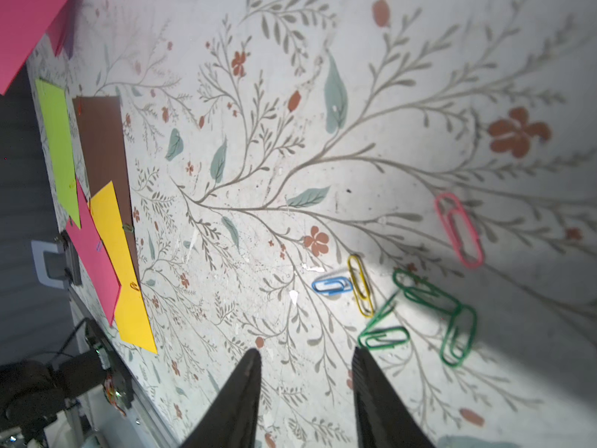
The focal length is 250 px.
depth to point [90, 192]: 14.8 inches
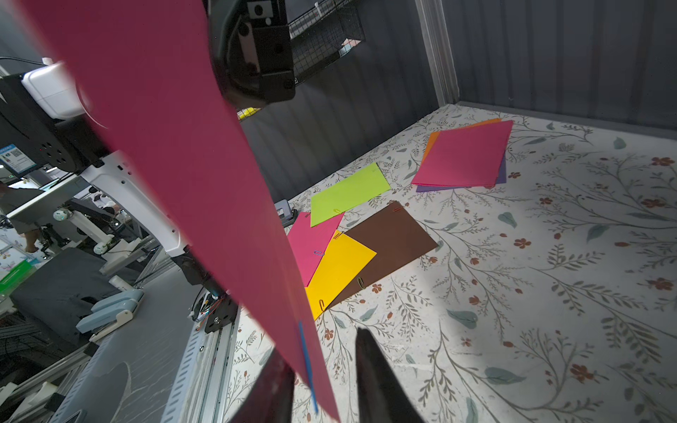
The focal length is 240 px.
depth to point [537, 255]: 11.3 inches
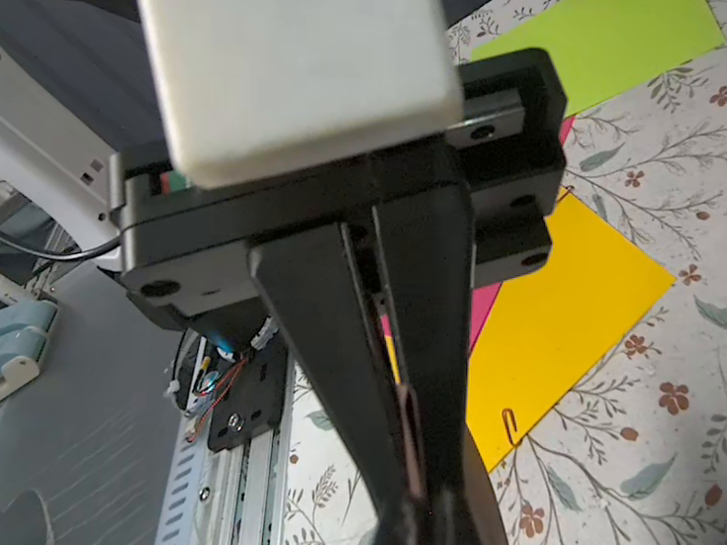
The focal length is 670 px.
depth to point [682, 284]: 14.5 inches
